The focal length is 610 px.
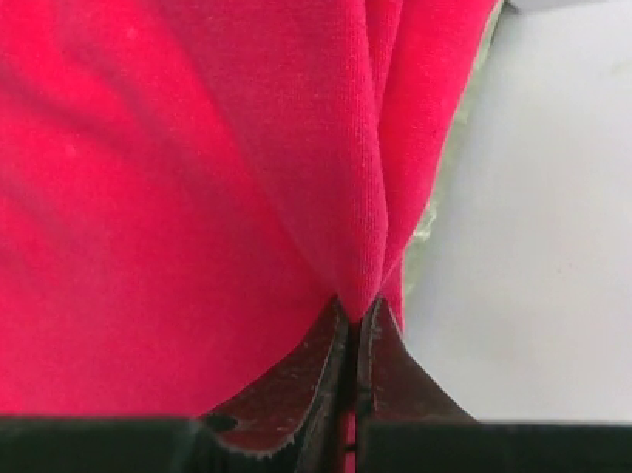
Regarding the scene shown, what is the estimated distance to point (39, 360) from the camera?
7.80 inches

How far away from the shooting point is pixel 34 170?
0.185 metres

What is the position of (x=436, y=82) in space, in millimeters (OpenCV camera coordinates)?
(29, -37, 144)

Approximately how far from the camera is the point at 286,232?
158 mm

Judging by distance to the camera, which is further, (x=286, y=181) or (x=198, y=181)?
(x=198, y=181)

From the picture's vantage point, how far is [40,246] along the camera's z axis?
190 millimetres

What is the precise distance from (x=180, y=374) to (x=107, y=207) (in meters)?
0.053

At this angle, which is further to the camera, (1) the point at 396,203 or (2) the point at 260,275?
(2) the point at 260,275

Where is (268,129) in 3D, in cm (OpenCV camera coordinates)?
(-1.1, -2.6, 14.7)

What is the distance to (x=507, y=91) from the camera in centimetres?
50.9

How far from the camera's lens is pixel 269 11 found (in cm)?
13.9

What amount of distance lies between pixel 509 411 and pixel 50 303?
331 mm

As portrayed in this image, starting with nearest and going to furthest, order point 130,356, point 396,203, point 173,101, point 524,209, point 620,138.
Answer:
1. point 396,203
2. point 173,101
3. point 130,356
4. point 620,138
5. point 524,209

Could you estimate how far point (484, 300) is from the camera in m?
0.465

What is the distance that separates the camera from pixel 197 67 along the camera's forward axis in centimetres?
16.0

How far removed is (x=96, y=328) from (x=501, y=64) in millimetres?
444

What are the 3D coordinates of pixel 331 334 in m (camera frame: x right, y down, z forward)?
(0.003, 0.018, 0.113)

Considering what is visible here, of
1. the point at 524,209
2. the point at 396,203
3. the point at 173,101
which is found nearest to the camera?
the point at 396,203

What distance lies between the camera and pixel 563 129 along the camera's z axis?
1.480 feet

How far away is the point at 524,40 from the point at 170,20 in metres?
0.427

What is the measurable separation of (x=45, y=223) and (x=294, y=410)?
135 millimetres

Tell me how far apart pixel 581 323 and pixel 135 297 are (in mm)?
316

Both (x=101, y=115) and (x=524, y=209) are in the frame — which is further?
(x=524, y=209)
